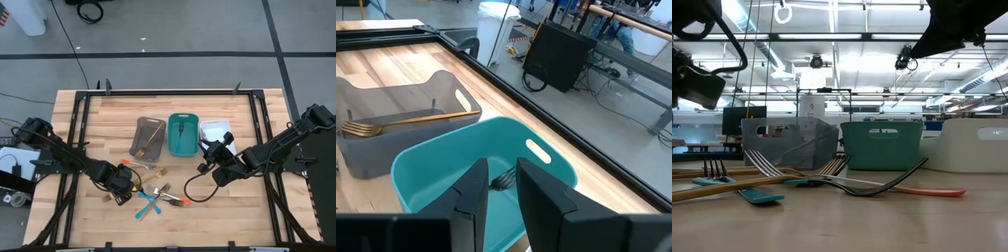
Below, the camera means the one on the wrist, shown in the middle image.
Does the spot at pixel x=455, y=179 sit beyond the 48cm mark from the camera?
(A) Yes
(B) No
B
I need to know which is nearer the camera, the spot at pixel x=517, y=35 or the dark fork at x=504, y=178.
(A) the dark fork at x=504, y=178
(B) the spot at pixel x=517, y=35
A
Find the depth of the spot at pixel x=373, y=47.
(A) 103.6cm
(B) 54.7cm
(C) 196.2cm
B
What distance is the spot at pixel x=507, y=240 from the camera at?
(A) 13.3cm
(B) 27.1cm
B
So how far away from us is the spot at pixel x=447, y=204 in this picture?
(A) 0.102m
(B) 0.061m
B
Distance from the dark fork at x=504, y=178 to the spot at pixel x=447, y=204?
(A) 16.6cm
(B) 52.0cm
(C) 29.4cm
C
